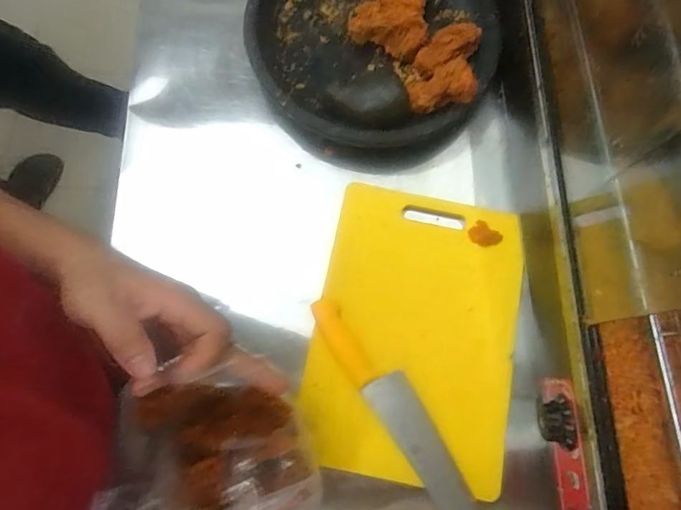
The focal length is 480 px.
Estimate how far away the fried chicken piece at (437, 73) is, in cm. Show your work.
Opposite edges: (440, 27), (440, 109)
Real size ≈ 10.9 cm
Size in pixels = 109 − 27 = 82 px
Depth = focal length × real size ÷ size in pixels = 480 × 10.9 ÷ 82 = 63.8 cm
